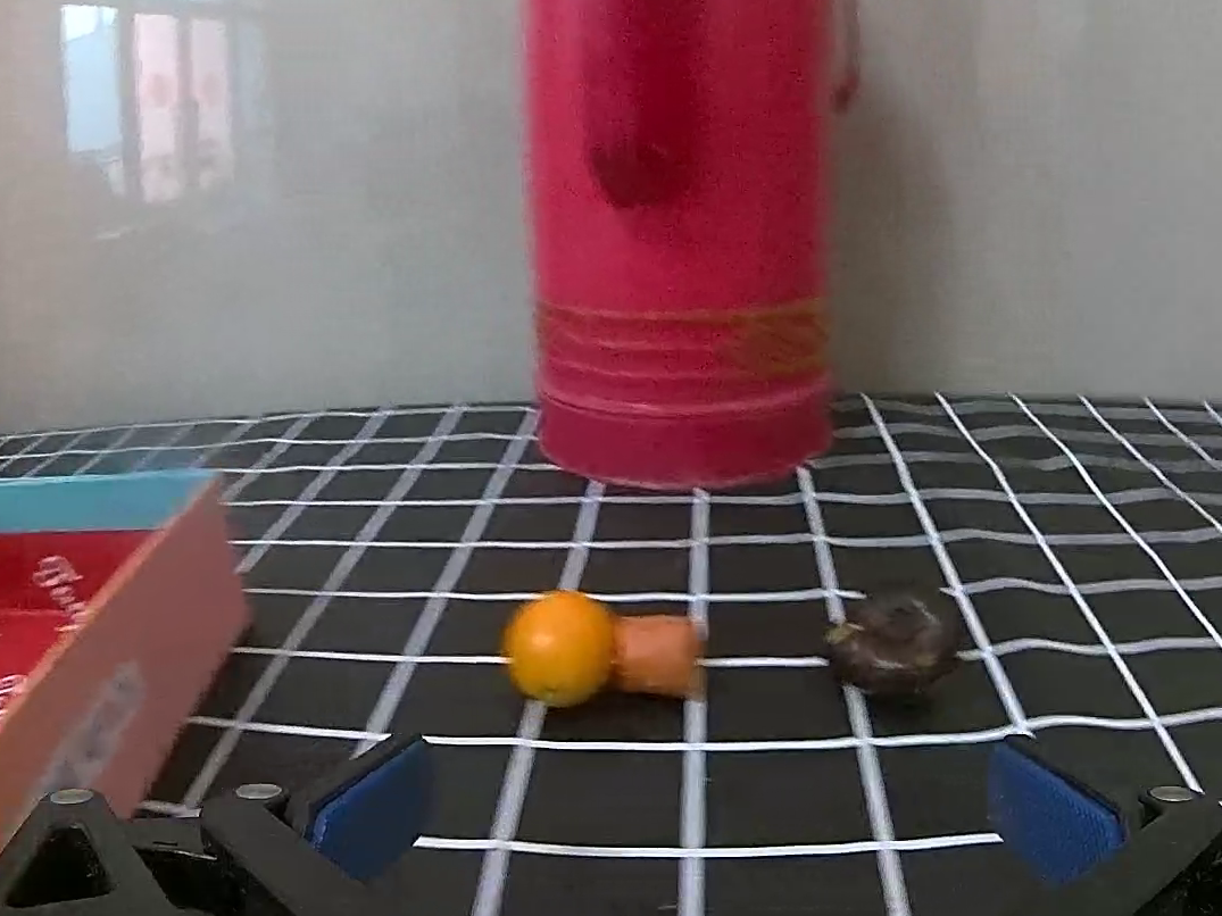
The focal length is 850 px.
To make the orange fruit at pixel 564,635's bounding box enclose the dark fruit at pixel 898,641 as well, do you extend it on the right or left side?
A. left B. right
B
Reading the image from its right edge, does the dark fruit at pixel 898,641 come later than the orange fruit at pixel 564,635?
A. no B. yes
A
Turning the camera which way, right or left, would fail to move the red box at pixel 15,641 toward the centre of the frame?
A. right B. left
A
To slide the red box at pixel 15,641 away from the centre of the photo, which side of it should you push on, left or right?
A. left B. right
B
